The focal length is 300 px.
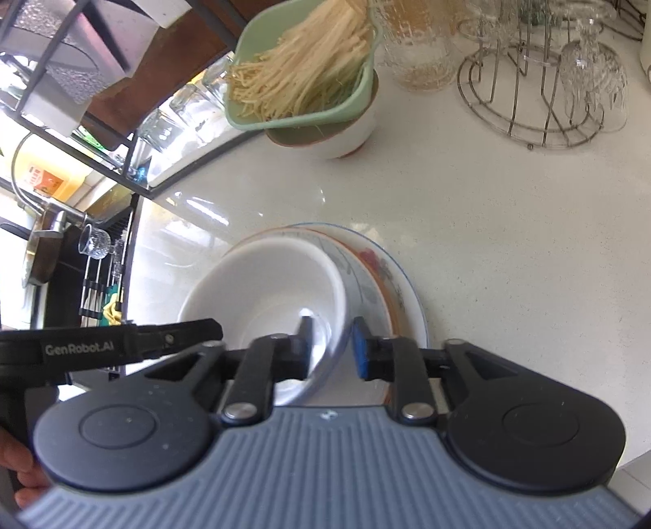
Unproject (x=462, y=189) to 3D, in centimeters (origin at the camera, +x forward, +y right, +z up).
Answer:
(23.9, 11.5, 5.2)

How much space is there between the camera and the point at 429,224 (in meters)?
0.243

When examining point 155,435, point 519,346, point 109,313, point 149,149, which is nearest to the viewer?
point 155,435

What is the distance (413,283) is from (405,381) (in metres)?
0.173

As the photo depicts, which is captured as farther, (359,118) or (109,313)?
(109,313)

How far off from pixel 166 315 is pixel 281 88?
0.997 ft

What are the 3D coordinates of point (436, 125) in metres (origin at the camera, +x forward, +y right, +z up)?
(0.269, 0.107, 0.124)

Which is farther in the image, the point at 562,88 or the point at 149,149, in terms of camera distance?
the point at 149,149

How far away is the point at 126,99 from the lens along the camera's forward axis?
341 mm

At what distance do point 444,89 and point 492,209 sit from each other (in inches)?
5.93

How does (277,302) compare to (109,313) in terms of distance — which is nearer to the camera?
(277,302)

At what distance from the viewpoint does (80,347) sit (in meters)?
0.094

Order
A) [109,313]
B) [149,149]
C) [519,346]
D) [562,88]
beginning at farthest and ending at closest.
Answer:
[149,149]
[109,313]
[562,88]
[519,346]

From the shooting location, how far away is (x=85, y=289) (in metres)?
0.532

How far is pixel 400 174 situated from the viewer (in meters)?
0.269

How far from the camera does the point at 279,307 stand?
186 mm

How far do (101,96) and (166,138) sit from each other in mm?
141

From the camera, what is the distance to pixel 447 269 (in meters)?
0.225

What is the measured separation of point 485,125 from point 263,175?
25.0 cm

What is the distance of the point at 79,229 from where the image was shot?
61.1 centimetres

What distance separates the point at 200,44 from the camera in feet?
0.976

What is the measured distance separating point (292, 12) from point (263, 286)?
0.807 feet

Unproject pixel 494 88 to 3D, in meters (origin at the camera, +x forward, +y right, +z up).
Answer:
(0.250, 0.175, 0.171)
